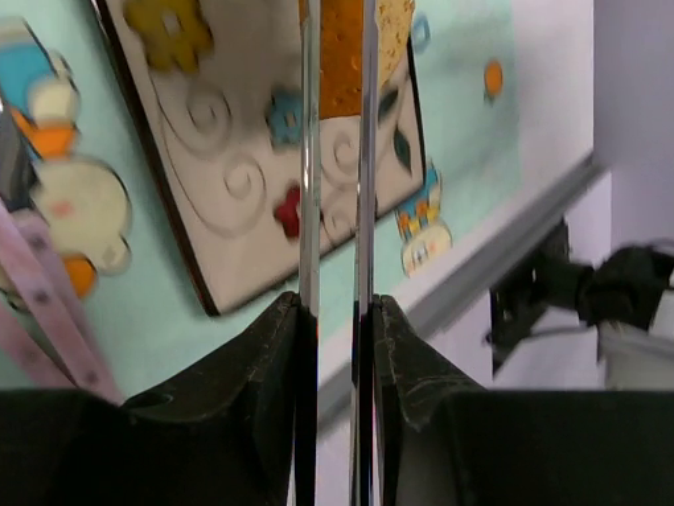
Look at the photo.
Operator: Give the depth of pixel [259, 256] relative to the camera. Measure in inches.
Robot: 11.9 inches
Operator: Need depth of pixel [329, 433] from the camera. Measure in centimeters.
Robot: 39.3 centimeters
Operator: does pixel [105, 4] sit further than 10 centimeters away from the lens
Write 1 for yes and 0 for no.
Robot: 1
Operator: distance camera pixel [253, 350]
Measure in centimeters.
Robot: 10.0 centimeters
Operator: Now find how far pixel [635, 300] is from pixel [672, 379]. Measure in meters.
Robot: 0.517 meters
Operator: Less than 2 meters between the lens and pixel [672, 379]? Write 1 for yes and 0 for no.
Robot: 1
